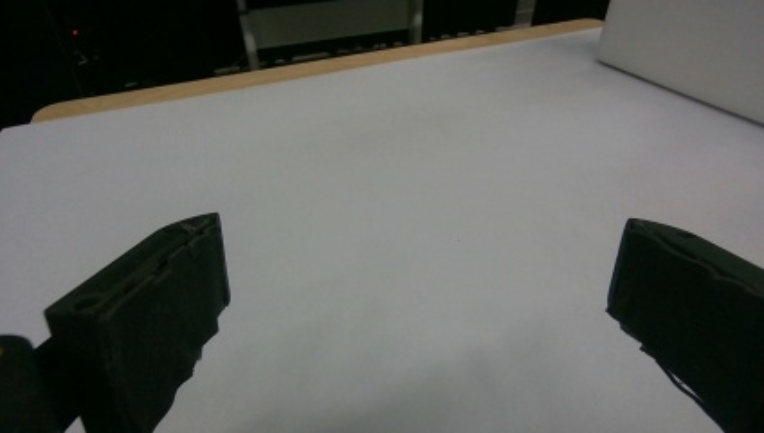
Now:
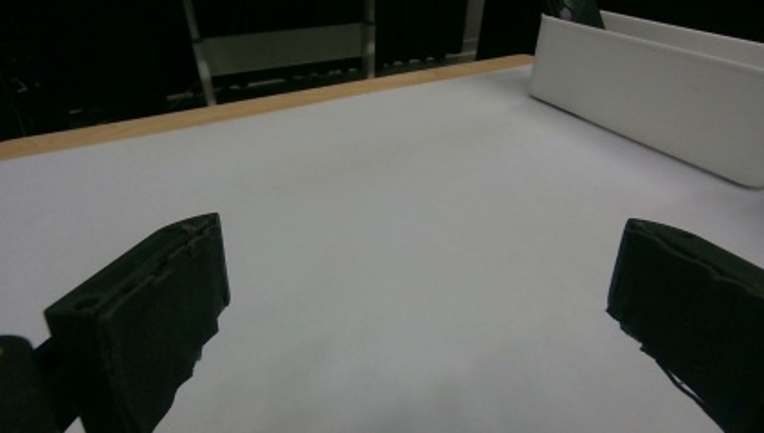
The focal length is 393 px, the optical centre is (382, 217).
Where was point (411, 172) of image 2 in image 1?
[462, 140]
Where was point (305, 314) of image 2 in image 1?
[343, 287]
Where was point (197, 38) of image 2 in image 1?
[243, 10]
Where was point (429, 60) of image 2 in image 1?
[479, 32]
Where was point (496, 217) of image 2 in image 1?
[559, 191]
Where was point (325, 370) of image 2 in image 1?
[363, 349]
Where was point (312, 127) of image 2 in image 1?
[356, 91]
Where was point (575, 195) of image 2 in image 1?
[652, 171]
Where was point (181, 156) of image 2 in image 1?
[221, 118]
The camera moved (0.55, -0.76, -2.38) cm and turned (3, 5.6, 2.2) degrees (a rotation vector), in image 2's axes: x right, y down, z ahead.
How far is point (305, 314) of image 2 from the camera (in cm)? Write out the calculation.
In image 1: (343, 287)
Lens distortion: small
Without the rotation = (343, 287) rotated by (-3, -5.6, -2.2) degrees = (306, 312)
Disparity in y = 312 - 314 = -2 px, too small to triangulate
Depth ≈ 22.1 cm
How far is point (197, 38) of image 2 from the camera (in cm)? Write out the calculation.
In image 1: (243, 10)
Lens distortion: small
Without the rotation = (243, 10) rotated by (-3, -5.6, -2.2) degrees = (195, 34)
Disparity in y = 34 - 38 = -4 px, too small to triangulate
Depth ≈ 148.3 cm
